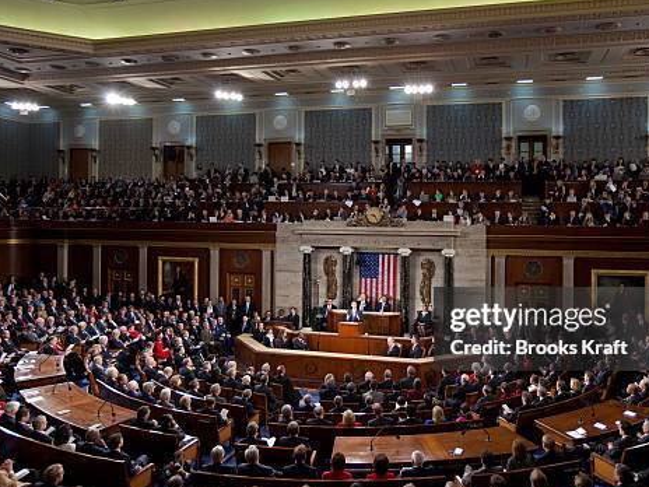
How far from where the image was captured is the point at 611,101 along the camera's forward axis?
2089 centimetres

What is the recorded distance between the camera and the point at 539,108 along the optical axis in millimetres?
21665

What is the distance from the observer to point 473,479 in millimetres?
6106

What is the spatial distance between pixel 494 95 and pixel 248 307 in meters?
12.1

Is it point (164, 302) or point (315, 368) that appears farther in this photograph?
point (164, 302)

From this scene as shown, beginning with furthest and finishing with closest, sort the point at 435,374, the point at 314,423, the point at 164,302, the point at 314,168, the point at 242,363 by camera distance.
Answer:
the point at 314,168 → the point at 164,302 → the point at 242,363 → the point at 435,374 → the point at 314,423

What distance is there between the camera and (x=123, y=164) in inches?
1067

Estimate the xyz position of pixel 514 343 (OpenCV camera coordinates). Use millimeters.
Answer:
(5168, 2725, 15897)

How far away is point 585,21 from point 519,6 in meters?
1.71

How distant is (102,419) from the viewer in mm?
8964

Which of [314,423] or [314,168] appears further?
[314,168]

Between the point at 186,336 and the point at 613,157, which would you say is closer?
the point at 186,336

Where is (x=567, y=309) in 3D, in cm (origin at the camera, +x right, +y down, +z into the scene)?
(714, 195, 1706)

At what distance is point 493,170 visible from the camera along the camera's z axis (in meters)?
20.4

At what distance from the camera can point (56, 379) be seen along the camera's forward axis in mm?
11326

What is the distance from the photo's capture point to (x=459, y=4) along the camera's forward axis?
15.6 metres

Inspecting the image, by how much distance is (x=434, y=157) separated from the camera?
2306 cm

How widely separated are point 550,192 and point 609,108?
487 cm

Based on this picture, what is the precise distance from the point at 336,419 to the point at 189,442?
246 centimetres

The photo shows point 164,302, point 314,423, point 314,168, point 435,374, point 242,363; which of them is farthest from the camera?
point 314,168

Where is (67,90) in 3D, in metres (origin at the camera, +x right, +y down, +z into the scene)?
(-10.17, -6.09, 23.98)

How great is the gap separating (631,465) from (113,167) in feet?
82.1

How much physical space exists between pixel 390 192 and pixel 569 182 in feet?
19.5
